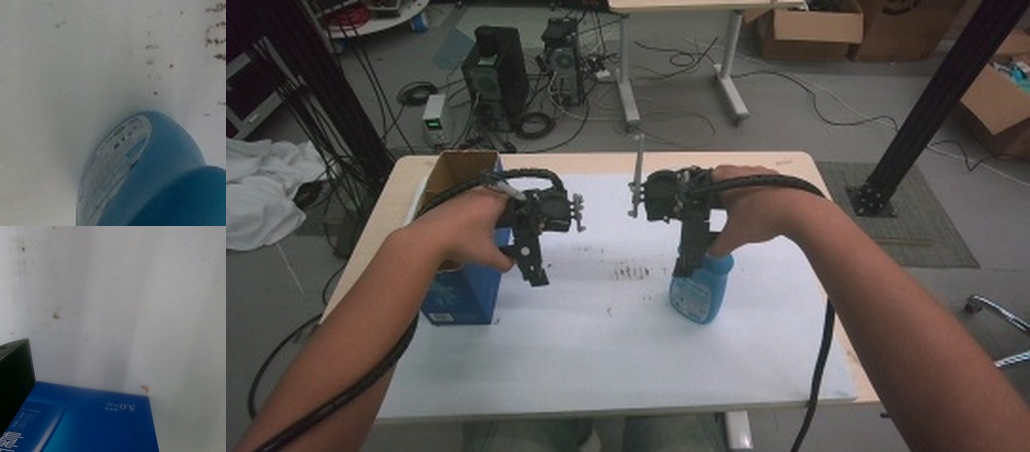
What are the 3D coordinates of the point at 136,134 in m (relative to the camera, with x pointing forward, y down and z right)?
(0.241, 0.014, 0.014)

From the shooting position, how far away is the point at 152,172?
6.83 inches

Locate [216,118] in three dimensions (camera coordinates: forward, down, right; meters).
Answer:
(0.295, 0.005, 0.075)

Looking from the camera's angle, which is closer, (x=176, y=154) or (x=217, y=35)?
(x=176, y=154)

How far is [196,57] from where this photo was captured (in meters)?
0.287

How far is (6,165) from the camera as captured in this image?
0.289 metres

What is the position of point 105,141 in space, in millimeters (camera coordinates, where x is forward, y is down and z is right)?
(279, 21, -5)

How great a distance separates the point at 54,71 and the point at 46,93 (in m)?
0.017

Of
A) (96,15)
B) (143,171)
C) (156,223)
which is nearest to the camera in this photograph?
(156,223)

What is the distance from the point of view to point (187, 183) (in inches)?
5.70

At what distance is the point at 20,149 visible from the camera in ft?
0.946

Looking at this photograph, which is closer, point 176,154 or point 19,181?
point 176,154

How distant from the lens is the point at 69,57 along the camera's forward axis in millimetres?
281

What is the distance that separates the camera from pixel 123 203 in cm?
16.2

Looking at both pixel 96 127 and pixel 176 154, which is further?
pixel 96 127

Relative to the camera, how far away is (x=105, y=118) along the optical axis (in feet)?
0.949

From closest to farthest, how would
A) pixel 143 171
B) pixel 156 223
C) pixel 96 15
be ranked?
pixel 156 223, pixel 143 171, pixel 96 15

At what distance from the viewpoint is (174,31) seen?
0.929 ft

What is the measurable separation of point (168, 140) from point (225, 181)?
0.070 meters

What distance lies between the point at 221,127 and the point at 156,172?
139 millimetres

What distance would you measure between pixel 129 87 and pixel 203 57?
0.185 ft

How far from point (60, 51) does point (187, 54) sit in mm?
89
